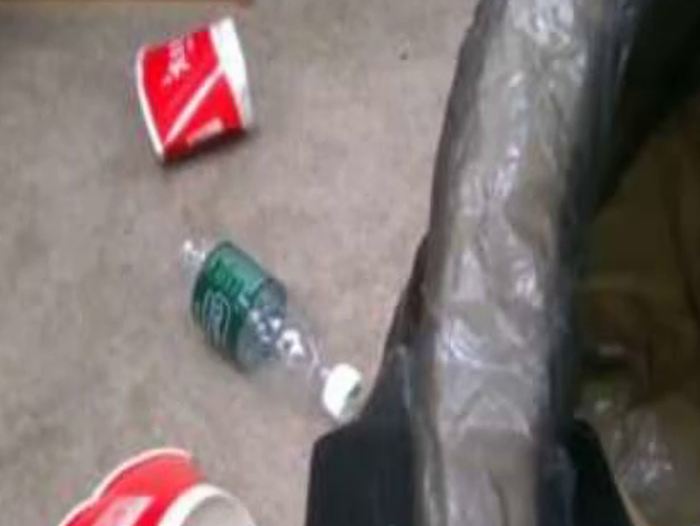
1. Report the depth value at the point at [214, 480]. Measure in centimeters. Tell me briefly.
The camera sees the point at [214, 480] at a depth of 61.5 cm.
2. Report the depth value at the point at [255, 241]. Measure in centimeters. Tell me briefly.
The camera sees the point at [255, 241] at a depth of 80.5 cm.
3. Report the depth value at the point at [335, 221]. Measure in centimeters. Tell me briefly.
The camera sees the point at [335, 221] at a depth of 82.3 cm.
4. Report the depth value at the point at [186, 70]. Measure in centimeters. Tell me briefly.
The camera sees the point at [186, 70] at a depth of 89.8 cm.
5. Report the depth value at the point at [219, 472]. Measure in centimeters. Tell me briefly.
The camera sees the point at [219, 472] at a depth of 62.2 cm.
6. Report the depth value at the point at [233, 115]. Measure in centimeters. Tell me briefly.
The camera sees the point at [233, 115] at a depth of 88.7 cm.
